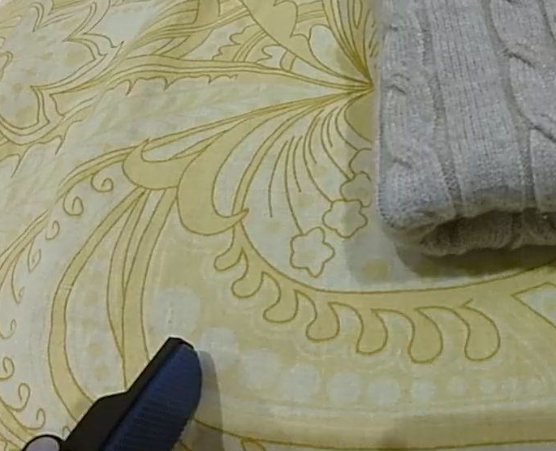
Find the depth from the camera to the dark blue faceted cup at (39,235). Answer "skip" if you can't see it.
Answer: skip
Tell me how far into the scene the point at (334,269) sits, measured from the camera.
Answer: About 4.8 in.
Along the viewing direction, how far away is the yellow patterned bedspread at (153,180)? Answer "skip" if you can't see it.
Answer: About 5.7 in.
